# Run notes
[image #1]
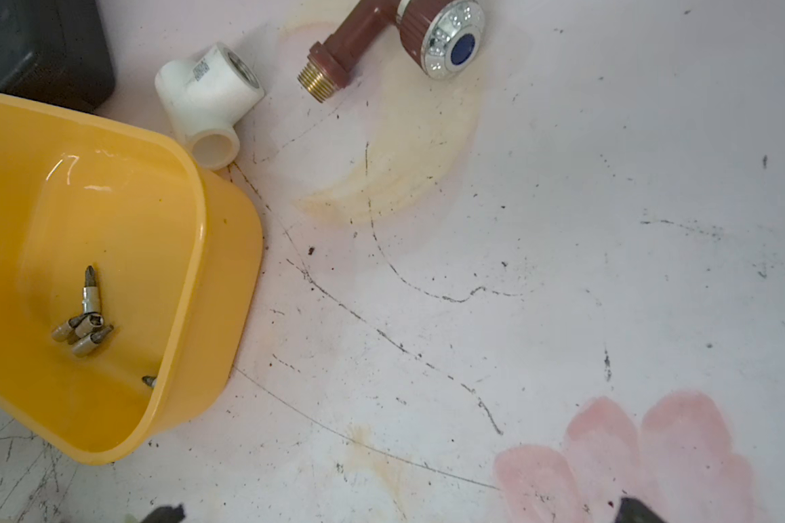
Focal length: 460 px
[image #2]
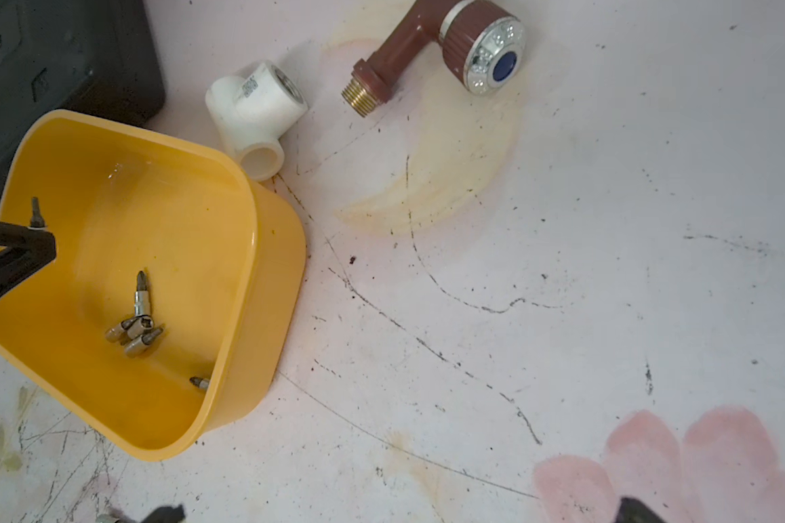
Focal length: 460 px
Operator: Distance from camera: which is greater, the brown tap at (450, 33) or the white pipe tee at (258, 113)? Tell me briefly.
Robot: The white pipe tee, by depth.
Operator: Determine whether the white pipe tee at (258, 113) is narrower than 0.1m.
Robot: Yep
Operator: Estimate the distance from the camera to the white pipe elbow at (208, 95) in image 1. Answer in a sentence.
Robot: It's roughly 0.269m from the lens.
